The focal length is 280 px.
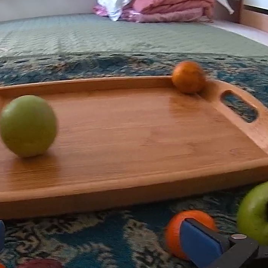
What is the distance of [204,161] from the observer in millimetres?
285

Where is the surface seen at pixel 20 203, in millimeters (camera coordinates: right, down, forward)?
(-83, 51, 193)

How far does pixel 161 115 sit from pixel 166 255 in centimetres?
21.4

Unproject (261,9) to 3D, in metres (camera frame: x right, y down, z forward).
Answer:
(0.820, -0.779, 1.540)

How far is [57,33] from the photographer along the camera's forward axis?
3.228 feet

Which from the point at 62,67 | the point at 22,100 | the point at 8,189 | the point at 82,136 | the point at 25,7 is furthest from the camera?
the point at 25,7

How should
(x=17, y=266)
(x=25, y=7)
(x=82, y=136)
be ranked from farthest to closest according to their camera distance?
(x=25, y=7) > (x=82, y=136) > (x=17, y=266)

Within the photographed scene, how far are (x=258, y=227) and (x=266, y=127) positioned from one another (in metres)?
0.182

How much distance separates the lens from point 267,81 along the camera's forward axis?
554 mm

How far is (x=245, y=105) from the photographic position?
44.4 cm

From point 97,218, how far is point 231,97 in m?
0.342

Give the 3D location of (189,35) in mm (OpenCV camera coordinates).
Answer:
(226, -391, 1068)

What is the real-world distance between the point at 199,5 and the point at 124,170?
56.25 inches

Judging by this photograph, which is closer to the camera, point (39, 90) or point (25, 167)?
point (25, 167)

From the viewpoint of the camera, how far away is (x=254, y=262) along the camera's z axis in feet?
0.280

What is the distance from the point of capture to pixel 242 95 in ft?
1.245

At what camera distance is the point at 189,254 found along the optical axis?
0.126m

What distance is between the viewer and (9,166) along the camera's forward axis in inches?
10.01

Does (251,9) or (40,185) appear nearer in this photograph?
(40,185)

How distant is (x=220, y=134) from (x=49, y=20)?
4.321 ft

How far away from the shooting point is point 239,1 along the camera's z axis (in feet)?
5.536

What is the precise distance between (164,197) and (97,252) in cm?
7.5

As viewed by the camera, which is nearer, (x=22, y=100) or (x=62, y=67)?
(x=22, y=100)
